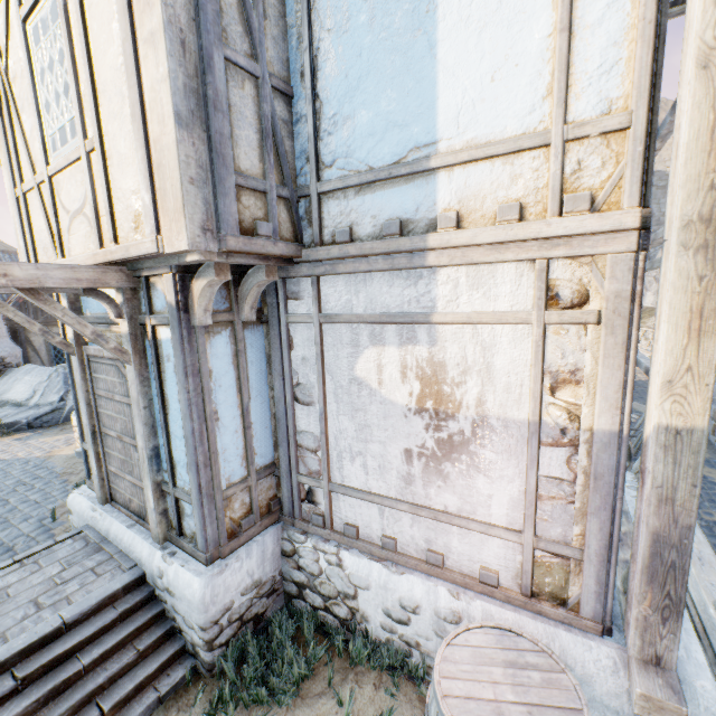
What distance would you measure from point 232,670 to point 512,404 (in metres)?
3.63

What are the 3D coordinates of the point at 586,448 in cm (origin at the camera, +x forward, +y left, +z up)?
(259, -166, -65)

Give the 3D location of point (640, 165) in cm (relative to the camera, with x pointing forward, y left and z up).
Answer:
(219, -172, 118)

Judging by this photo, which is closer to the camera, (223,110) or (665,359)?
(665,359)

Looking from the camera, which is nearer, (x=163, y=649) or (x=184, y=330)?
(x=184, y=330)

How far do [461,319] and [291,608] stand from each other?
3.68m

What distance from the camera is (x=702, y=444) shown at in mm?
2139

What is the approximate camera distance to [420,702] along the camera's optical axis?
3219 millimetres

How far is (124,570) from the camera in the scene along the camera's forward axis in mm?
3938

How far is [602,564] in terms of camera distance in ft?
8.71

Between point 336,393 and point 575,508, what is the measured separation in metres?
2.22

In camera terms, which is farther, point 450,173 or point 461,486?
point 461,486

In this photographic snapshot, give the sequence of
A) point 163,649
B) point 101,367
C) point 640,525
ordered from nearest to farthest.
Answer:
point 640,525 < point 163,649 < point 101,367

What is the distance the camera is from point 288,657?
3.49 meters

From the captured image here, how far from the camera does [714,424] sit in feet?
34.3

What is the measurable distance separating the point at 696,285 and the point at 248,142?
10.8 feet

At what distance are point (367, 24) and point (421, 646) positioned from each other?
5452 mm

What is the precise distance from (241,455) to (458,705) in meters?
2.71

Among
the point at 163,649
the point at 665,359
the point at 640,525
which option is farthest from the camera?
the point at 163,649

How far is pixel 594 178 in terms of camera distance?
7.66ft

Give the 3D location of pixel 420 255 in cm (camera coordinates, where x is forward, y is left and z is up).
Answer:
(293, -51, 84)

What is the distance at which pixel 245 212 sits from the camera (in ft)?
9.82

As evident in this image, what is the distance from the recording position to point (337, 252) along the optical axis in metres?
3.30
